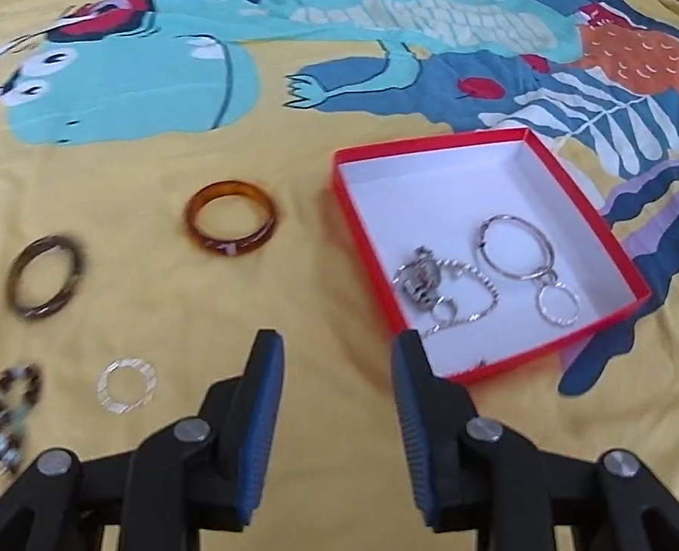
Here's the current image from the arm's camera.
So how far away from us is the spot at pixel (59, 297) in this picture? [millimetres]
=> Approx. 305 millimetres
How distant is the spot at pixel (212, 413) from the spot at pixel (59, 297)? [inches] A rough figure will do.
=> Approx. 11 inches
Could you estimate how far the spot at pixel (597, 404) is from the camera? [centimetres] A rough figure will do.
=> Approx. 29 centimetres
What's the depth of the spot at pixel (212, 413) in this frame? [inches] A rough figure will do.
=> Approx. 3 inches
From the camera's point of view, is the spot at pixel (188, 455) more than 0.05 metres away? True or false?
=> True
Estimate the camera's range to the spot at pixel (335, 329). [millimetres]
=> Approx. 316 millimetres
